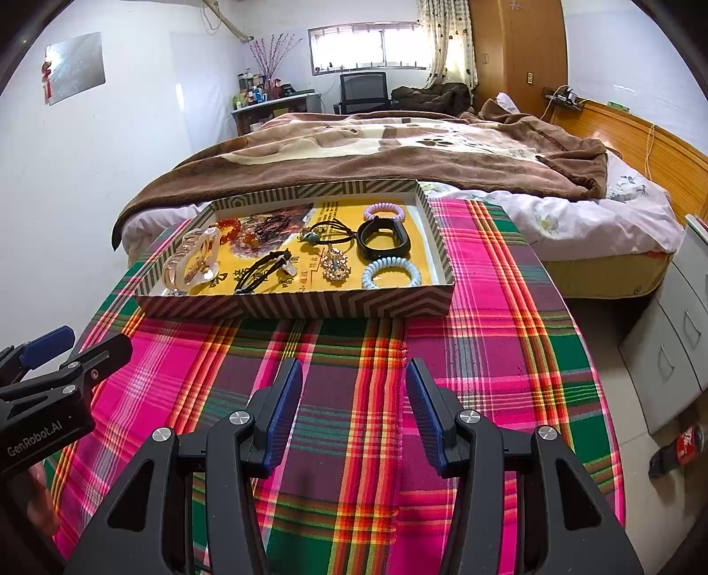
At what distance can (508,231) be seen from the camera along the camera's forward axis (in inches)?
12.06

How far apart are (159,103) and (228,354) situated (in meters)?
1.90

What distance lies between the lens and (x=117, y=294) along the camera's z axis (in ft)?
0.96

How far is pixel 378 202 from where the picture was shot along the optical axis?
0.37m

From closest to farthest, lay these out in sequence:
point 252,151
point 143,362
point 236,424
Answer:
point 236,424 → point 143,362 → point 252,151

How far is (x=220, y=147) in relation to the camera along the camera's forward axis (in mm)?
832

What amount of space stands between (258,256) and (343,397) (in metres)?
0.20

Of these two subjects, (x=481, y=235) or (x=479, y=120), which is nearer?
(x=481, y=235)

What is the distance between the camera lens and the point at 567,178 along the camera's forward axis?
63.0cm

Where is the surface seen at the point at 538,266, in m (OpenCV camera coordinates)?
(0.209, -0.034, 0.252)

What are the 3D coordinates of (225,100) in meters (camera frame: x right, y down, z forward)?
(-1.112, -1.735, 1.747)

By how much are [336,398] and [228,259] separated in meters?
0.22

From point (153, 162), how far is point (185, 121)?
1.517ft

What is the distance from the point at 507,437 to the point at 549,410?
0.12 m

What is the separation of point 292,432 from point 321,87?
2842mm

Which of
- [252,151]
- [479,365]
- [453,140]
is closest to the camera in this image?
[479,365]

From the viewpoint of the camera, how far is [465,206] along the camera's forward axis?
0.36 metres

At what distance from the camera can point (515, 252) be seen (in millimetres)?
274

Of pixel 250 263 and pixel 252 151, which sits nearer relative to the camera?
pixel 250 263

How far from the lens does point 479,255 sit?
0.27m

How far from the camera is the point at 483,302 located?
0.23 metres

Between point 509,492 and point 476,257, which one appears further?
point 476,257

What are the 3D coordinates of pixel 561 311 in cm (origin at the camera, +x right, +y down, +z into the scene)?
(20.1, 1.4, 20.4)
